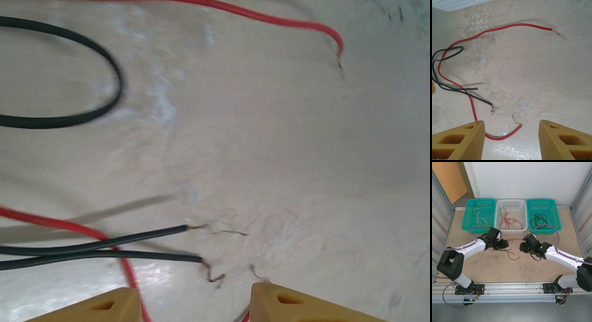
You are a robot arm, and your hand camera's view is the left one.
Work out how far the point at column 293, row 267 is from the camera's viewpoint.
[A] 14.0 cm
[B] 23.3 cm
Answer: B
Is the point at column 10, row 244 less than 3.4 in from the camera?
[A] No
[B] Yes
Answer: A
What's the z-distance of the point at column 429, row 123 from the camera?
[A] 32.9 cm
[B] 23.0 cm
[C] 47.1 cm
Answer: A
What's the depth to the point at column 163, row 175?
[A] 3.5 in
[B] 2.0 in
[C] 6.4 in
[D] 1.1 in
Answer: C
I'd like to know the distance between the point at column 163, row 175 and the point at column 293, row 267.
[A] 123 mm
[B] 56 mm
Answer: A
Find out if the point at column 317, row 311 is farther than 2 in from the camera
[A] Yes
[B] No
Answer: A
